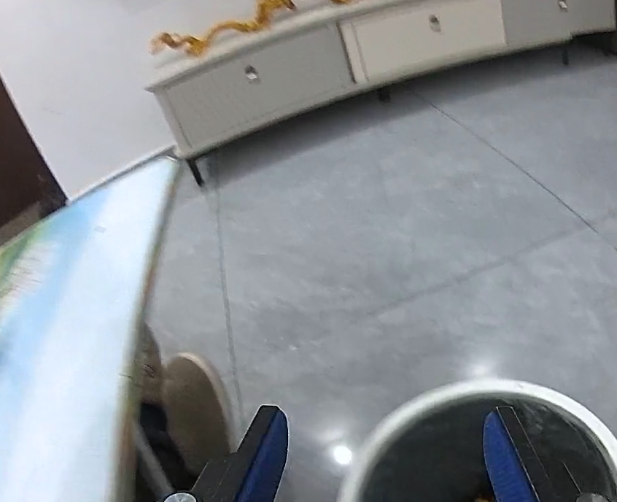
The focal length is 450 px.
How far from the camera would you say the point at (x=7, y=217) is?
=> 2.307 meters, roughly.
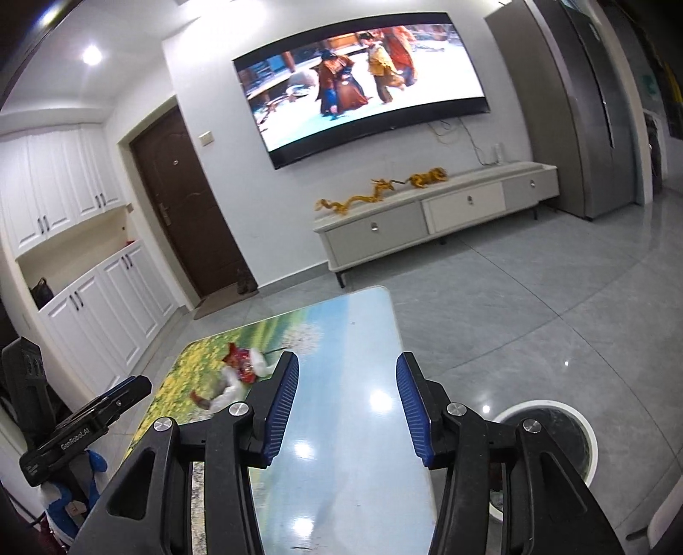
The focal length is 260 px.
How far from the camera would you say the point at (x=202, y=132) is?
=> 1.362 meters, roughly.
